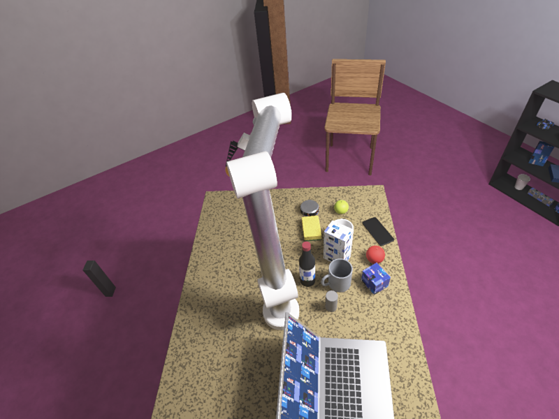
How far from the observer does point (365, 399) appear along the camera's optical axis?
1.100 meters

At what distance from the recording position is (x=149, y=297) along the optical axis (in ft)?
8.164

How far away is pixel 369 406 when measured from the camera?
1.087 meters

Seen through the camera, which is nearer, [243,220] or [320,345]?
[320,345]

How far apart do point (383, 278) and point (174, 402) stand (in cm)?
82.6

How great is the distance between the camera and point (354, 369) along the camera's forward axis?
1.163m

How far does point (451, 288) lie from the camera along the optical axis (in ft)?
7.742

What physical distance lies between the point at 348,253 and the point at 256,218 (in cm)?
56.1

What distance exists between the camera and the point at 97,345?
228.1cm

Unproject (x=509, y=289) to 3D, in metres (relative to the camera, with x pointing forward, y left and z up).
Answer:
(2.321, -1.489, -0.519)

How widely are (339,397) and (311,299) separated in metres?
0.351

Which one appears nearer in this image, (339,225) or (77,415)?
(339,225)

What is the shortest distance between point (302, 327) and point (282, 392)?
0.767ft

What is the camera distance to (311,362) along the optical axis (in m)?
1.143

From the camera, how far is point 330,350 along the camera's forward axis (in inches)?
47.67

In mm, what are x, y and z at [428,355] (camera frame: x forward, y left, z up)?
(2082, -868, -848)

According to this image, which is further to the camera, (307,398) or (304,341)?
(304,341)
